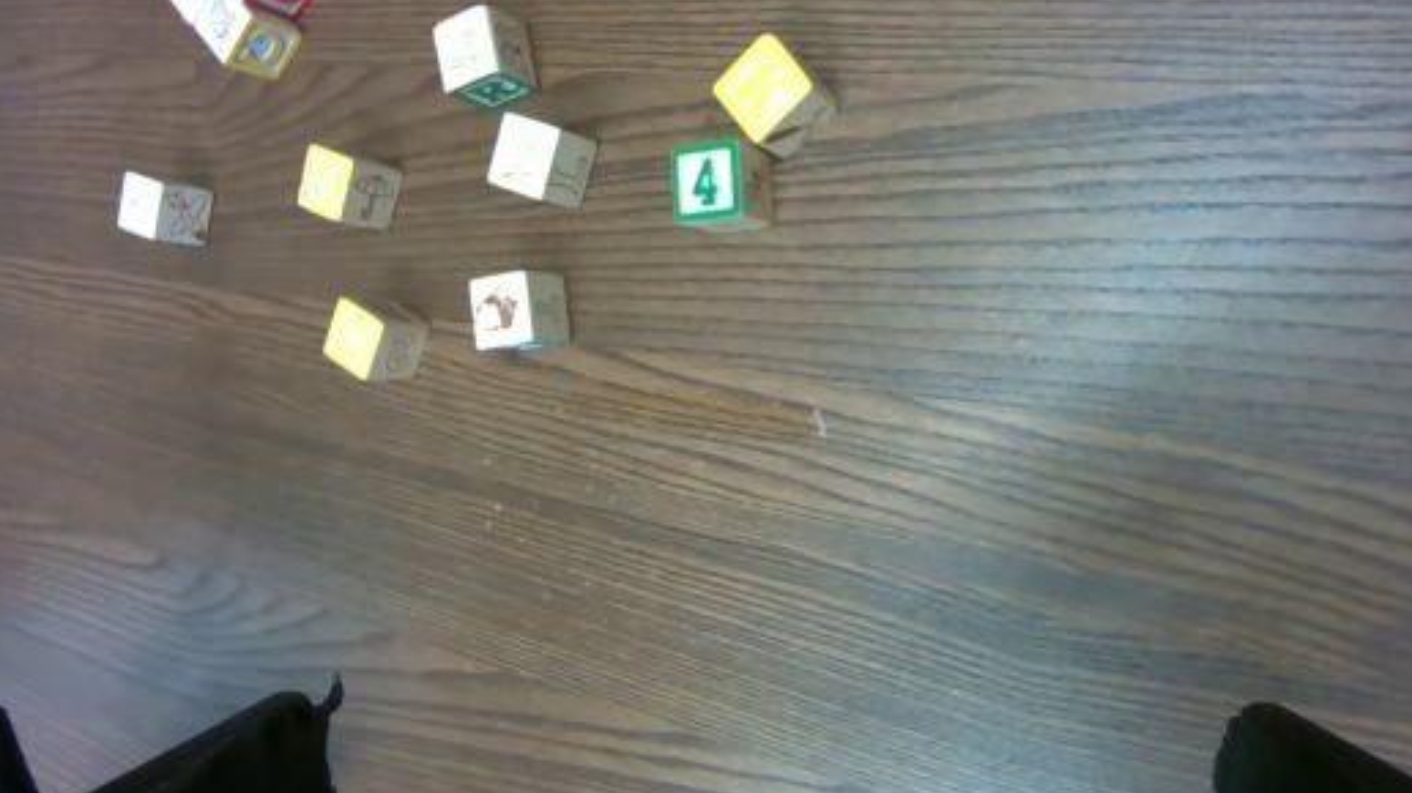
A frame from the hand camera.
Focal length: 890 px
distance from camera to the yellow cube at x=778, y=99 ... 32.5 centimeters
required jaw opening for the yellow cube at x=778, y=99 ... 3.6 centimeters
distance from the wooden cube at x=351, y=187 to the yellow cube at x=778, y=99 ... 21.8 centimeters
